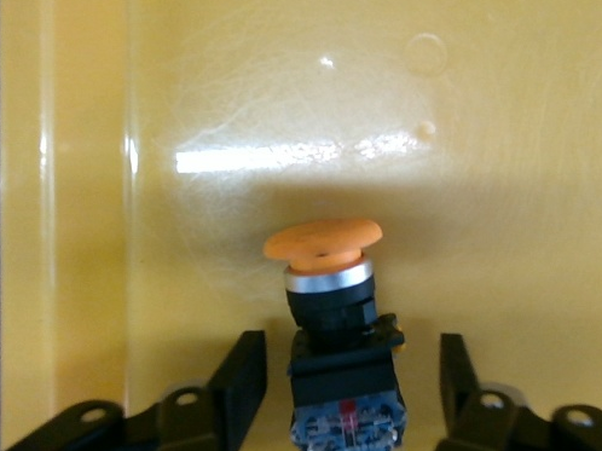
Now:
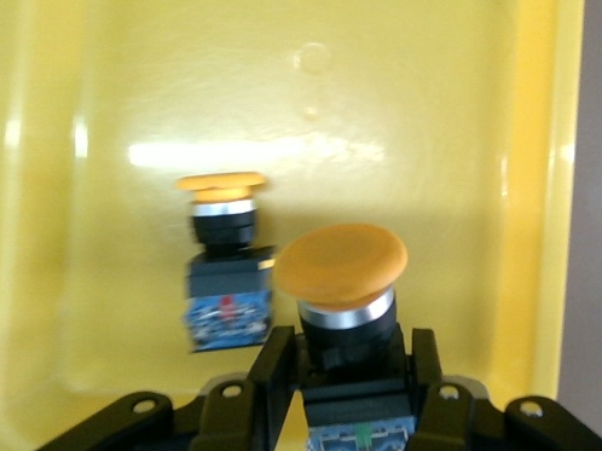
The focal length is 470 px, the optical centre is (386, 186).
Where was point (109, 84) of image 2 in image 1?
[163, 112]
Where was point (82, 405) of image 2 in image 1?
out of view
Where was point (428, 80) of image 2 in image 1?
[575, 70]
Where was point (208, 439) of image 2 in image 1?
on the gripper
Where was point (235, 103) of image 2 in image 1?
[326, 123]
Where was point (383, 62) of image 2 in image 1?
[515, 50]
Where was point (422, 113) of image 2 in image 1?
[570, 114]
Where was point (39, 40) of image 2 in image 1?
[69, 63]
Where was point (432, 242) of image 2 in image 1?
[594, 286]
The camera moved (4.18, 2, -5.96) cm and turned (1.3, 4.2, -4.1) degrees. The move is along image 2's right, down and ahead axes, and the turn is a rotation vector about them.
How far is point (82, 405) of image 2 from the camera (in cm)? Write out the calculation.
Same point in image 1: out of view, so can't triangulate
Depth: about 21.4 cm
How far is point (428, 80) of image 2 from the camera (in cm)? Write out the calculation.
Same point in image 1: (575, 70)
Lens distortion: small
With the camera's turn undone = (575, 70) rotated by (-1.3, -4.2, 4.1) degrees = (542, 96)
Shift in x = 542 - 428 = 114 px
Pixels from centre = 542 - 386 = 156 px
Depth = (focal length * move right - pixels from centre * move ahead) / shift = (470 * 4.18 - 156 * (-5.96)) / 114 = (1964.6 - (-929.76)) / 114 = 2894.36 / 114 = 25.4 cm
